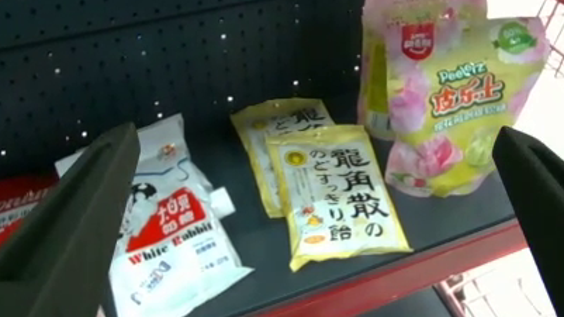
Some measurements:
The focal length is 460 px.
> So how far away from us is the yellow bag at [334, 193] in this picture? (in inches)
21 inches
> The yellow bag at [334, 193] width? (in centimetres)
12 centimetres
